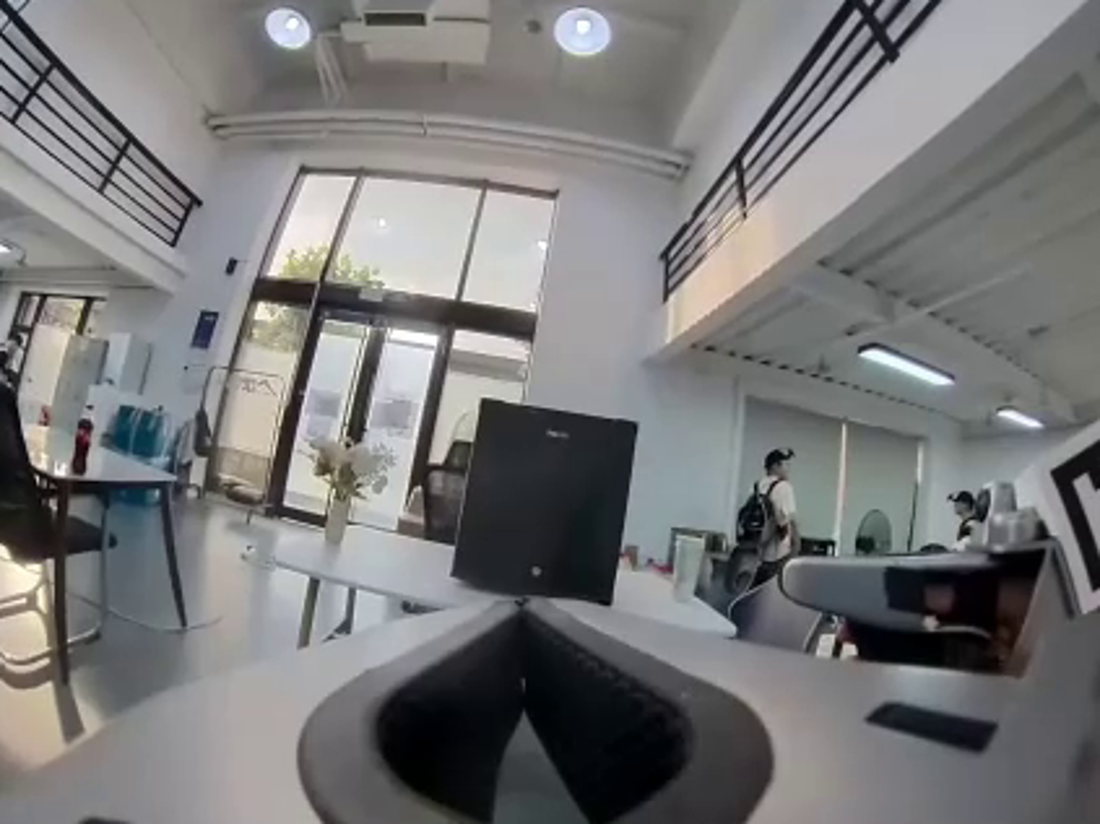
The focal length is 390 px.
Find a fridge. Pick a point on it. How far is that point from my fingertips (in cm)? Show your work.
Where the fingertips would meet: at (547, 591), depth ≈ 11.0 cm
Fridge: at (544, 502), depth ≈ 96.0 cm
Forward = object depth − fingertip depth = 96.0 − 11.0 = 85.0 cm
Right of the fingertips ≈ 5.2 cm
Down from the fingertips ≈ 17.5 cm
Straight-line distance = √(forward² + right² + down²) = √(85.0² + 5.2² + 17.5²) = 86.9 cm
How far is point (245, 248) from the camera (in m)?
4.002
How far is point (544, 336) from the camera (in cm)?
411.5
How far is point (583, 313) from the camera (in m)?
4.137
